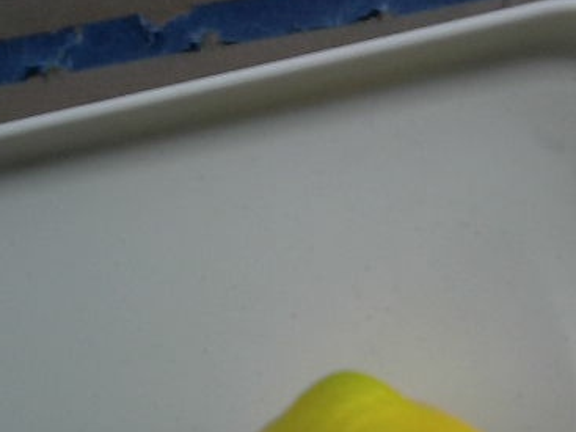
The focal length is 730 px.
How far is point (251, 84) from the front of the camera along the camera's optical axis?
152 millimetres

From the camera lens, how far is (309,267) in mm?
158

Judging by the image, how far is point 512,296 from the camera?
0.15 metres

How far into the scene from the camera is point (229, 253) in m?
0.16

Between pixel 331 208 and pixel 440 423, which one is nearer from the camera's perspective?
pixel 440 423

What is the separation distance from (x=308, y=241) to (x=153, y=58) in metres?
0.05

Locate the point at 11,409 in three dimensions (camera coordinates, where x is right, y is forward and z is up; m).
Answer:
(-0.062, 0.168, -0.044)

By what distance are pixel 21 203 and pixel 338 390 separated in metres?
0.08

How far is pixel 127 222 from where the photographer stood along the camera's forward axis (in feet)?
0.53

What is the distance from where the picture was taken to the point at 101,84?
0.530 ft

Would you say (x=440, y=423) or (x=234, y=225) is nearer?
(x=440, y=423)

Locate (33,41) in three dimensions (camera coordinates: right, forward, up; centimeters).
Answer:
(-5.7, 16.3, 3.9)

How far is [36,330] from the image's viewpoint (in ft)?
0.54

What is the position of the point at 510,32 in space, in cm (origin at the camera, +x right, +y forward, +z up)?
(4.5, 14.5, 3.7)

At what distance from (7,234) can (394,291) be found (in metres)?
0.09

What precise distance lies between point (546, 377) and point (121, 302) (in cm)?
9.3

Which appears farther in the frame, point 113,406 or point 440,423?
point 113,406

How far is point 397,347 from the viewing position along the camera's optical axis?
0.516ft

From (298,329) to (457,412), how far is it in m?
0.04

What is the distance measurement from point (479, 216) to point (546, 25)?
41mm

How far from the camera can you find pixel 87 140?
160 millimetres
